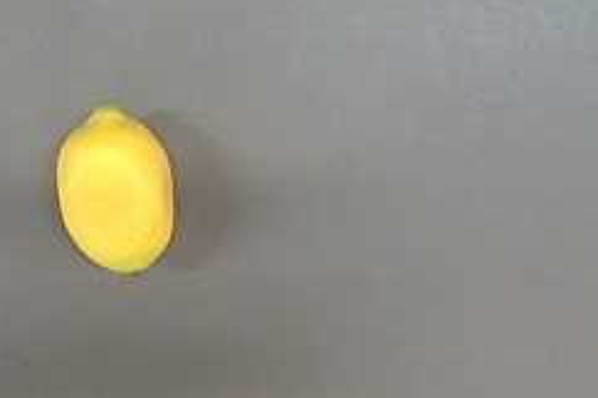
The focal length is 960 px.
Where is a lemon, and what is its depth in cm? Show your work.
Pixel: (117, 179)
Edges: (116, 107), (116, 270)
Size in the image = 270 - 107 = 163 px
True size ≈ 8.8 cm
Distance from the camera = focal length · true size / size in the image = 960 · 8.8 / 163 = 51.8 cm
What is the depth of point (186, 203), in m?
0.554
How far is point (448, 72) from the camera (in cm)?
53.4
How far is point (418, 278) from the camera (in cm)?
55.8
